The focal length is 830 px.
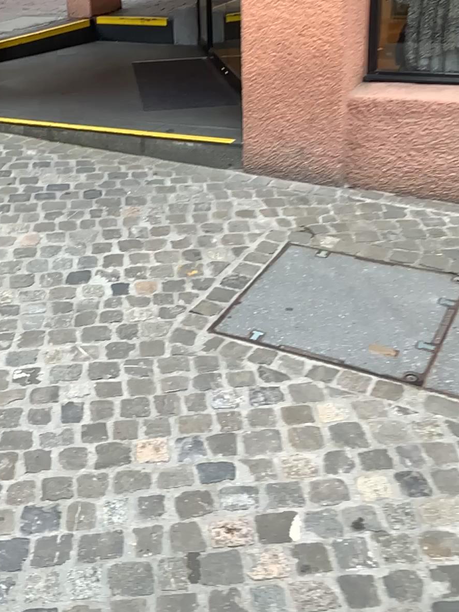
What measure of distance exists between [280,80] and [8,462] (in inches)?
86.7

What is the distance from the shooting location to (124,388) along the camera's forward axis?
2.53m

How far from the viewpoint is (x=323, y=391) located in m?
2.50

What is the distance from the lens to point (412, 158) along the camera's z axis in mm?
3644

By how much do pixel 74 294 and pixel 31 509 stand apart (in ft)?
3.47

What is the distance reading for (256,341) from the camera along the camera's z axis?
2728mm

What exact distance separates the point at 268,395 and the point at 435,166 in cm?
163

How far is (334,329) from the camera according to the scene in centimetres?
278

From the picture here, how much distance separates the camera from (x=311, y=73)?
3.67 meters

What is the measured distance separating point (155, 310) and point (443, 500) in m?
1.21

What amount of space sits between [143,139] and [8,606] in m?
2.88

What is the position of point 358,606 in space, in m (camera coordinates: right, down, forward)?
(0.27, 0.64, 1.84)

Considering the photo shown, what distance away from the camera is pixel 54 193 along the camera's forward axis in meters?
3.82

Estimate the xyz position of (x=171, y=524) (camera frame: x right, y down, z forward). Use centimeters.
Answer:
(-14, 52, 205)

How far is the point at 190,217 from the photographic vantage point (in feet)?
11.7

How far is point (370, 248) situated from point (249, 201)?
25.4 inches

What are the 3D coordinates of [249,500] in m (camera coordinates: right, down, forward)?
(0.05, 0.48, 2.12)

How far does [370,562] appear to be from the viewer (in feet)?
6.38
